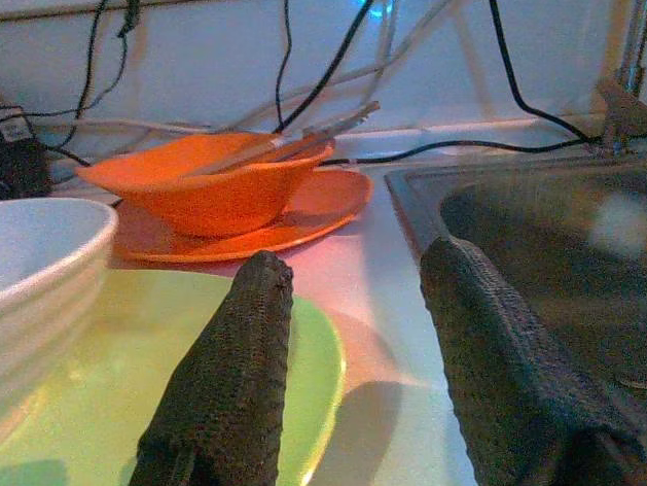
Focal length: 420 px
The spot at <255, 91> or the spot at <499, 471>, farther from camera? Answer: Comparing the spot at <255, 91> with the spot at <499, 471>, the object at greater depth is the spot at <255, 91>.
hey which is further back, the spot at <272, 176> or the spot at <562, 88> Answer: Comparing the spot at <272, 176> with the spot at <562, 88>, the object at greater depth is the spot at <562, 88>.
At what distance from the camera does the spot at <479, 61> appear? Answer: The depth of the spot at <479, 61> is 17.6 inches.
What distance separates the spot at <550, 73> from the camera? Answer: The depth at the spot at <550, 73> is 17.7 inches.
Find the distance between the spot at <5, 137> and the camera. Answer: From the viewpoint of this photo, the spot at <5, 137> is 17.0 inches away.
